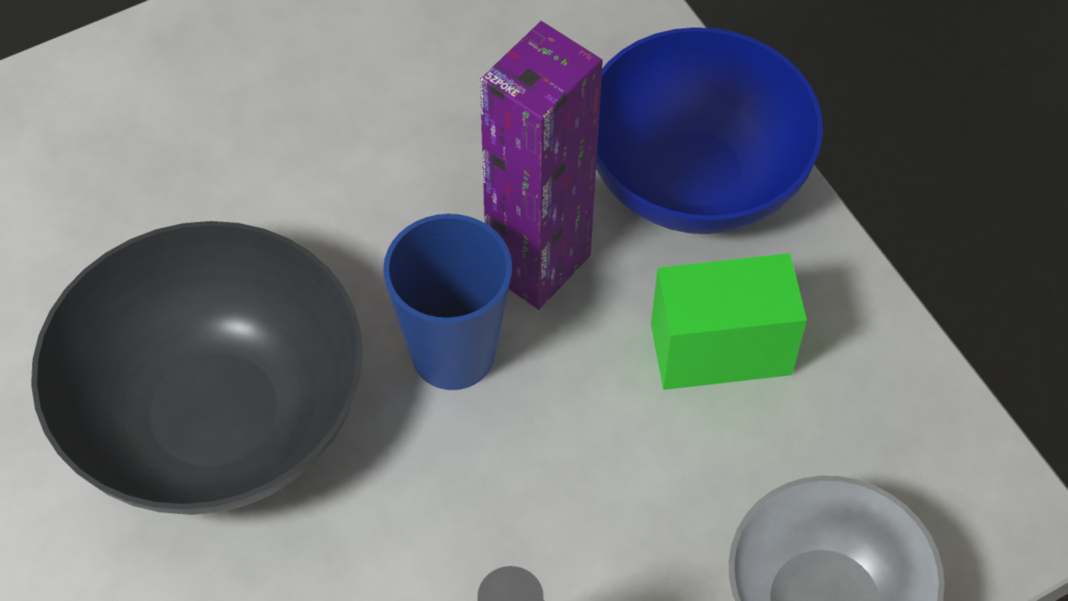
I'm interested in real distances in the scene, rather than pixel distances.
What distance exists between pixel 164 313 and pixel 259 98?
6.74 inches

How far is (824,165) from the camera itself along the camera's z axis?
2.13m

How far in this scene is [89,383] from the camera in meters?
1.00

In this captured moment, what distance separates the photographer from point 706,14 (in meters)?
2.24

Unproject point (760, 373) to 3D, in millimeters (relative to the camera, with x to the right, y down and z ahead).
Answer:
(128, 41, 1020)

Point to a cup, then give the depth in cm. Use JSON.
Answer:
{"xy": [447, 286], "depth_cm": 101.6}

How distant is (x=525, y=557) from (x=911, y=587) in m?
0.20

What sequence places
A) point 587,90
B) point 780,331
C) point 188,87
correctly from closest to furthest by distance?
point 587,90 → point 780,331 → point 188,87

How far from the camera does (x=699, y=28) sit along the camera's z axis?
1089mm

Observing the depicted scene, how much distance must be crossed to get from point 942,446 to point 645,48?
0.29 metres

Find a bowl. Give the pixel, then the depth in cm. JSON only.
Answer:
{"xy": [197, 367], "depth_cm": 102.3}

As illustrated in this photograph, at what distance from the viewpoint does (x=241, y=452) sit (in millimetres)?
996

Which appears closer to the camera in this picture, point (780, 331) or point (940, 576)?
point (940, 576)

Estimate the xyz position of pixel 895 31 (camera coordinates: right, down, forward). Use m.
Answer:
(0.445, -0.331, 2.231)

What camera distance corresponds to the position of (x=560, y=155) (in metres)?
0.94

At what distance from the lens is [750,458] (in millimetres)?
1000

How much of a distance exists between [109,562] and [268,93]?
320 millimetres

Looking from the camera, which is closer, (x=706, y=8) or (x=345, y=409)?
(x=345, y=409)

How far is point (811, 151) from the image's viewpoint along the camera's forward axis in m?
1.06
